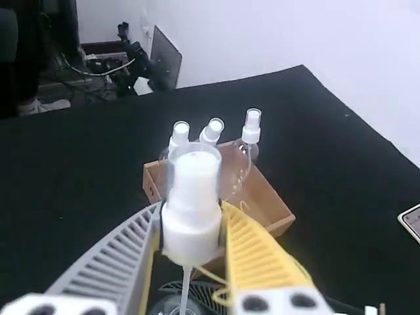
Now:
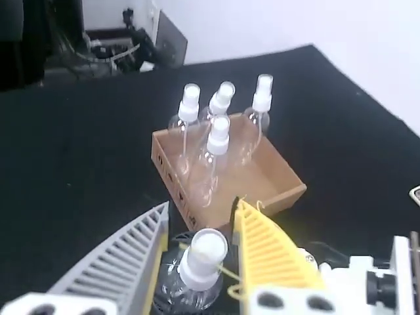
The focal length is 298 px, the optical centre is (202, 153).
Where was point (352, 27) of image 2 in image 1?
[340, 51]
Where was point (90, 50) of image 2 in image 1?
[85, 64]
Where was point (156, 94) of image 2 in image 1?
[148, 120]
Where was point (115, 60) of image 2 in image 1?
[110, 74]
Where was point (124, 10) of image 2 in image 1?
[119, 23]
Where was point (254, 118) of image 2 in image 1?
[244, 149]
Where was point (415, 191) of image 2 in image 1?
[402, 216]
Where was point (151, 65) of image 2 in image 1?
[146, 81]
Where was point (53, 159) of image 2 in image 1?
[45, 191]
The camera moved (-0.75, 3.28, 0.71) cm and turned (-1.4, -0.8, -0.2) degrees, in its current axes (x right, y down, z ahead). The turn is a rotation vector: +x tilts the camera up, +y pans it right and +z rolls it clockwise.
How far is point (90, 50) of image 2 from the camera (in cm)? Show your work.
In image 1: (85, 64)
Lens distortion: small
Without the rotation = (85, 64) rotated by (1.4, 0.8, 0.2) degrees = (89, 56)
Shift in y = 56 - 50 = 6 px, too small to triangulate
Depth ≈ 179.2 cm
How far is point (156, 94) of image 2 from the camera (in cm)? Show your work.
In image 1: (148, 120)
Lens distortion: small
Without the rotation = (148, 120) rotated by (1.4, 0.8, 0.2) degrees = (152, 113)
Shift in y = 113 - 94 = 19 px
Pixels from centre = 113 - 153 = -40 px
Depth = (focal length * move down - pixels from centre * move ahead) / shift = (298 * 3.28 - (-40) * 0.71) / 19 = (977.44 - (-28.4)) / 19 = 1005.84 / 19 = 52.9 cm
